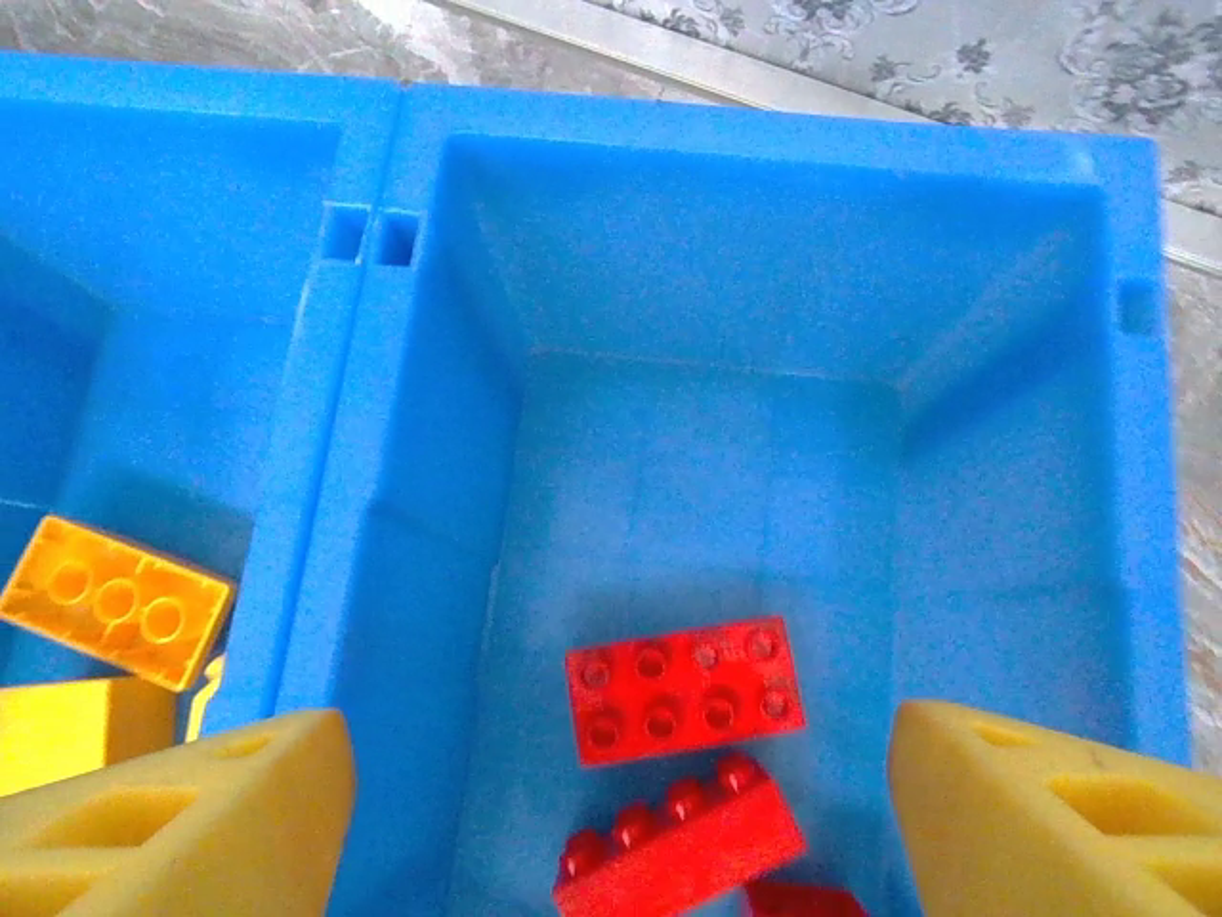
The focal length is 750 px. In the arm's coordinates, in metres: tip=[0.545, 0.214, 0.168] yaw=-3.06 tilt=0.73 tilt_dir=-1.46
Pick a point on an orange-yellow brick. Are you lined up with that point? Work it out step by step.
Orange-yellow brick: pixel (86, 591)
Spot straight below the gripper: (631, 710)
Offset right in the image: about -0.162 m
Offset up in the image: about 0.036 m
Image right, in the arm's axes = (cos(yaw), sin(yaw)) = (cos(-3.06), sin(-3.06)) = (-0.997, -0.082)
Image up, in the arm's axes = (-sin(yaw), cos(yaw)) = (0.082, -0.997)
Move = offset right * image right + offset up * image up = -0.162 * (-0.997, -0.082) + 0.036 * (0.082, -0.997) = (0.164, -0.023) m
Target = tip + move = (0.545, 0.214) + (0.164, -0.023) = (0.709, 0.191) m
Distance to move = sqrt(0.164^2 + (-0.023)^2) = 0.166 m
Lined up (within 0.02 m)? 0.166 >= 0.02, so no
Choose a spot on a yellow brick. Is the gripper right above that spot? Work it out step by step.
Yellow brick: pixel (69, 726)
Spot straight below the gripper: (631, 710)
Offset right in the image: about -0.154 m
Offset up in the image: about -0.001 m
Image right, in the arm's axes = (cos(yaw), sin(yaw)) = (cos(-3.06), sin(-3.06)) = (-0.997, -0.082)
Image up, in the arm's axes = (-sin(yaw), cos(yaw)) = (0.082, -0.997)
Move = offset right * image right + offset up * image up = -0.154 * (-0.997, -0.082) + (-0.001) * (0.082, -0.997) = (0.153, 0.014) m
Target = tip + move = (0.545, 0.214) + (0.153, 0.014) = (0.698, 0.228) m
Distance to move = sqrt(0.153^2 + 0.014^2) = 0.154 m
Lined up (within 0.02 m)? 0.154 >= 0.02, so no
